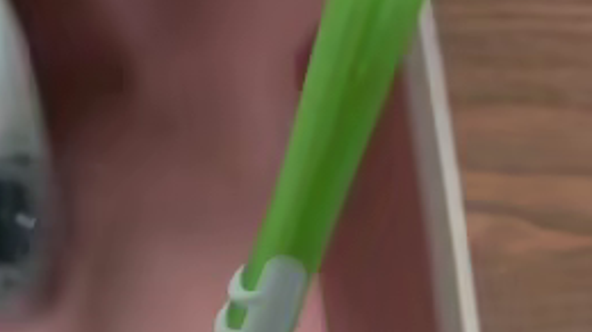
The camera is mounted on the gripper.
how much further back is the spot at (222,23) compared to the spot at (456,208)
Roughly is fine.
64 millimeters
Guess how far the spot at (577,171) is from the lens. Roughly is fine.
276 millimeters
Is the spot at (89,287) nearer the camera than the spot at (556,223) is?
yes
